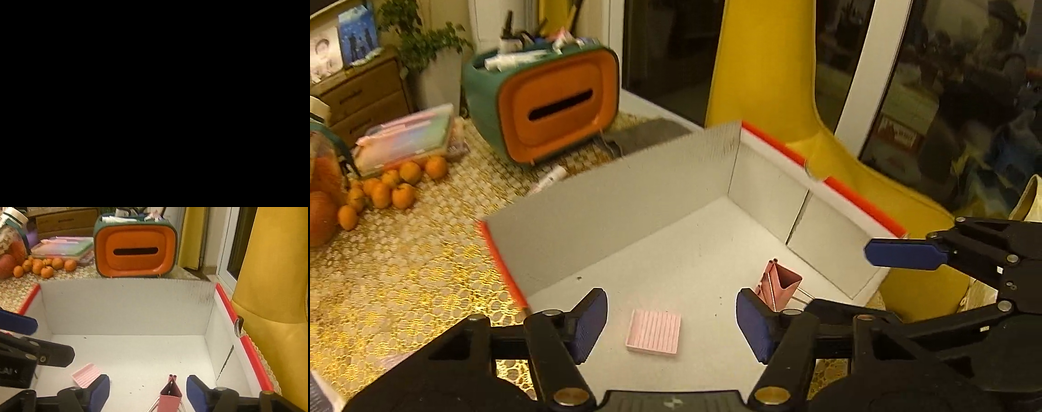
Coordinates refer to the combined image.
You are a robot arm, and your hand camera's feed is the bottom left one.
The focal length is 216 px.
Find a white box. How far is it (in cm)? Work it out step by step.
Location: (124, 299)
Edges: (142, 279), (148, 408)
Apparent size = sqrt((148 - 142)**2 + (408 - 279)**2) = 129 px
Real size ~ 18.2 cm
Depth = focal length * real size / apparent size = 216 * 18.2 / 129 = 30.5 cm
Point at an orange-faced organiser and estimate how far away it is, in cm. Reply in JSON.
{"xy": [136, 252], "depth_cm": 46.9}
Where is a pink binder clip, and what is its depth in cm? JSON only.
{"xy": [169, 397], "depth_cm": 23.0}
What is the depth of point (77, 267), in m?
0.583
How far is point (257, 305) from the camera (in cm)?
41.5
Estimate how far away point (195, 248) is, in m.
1.540
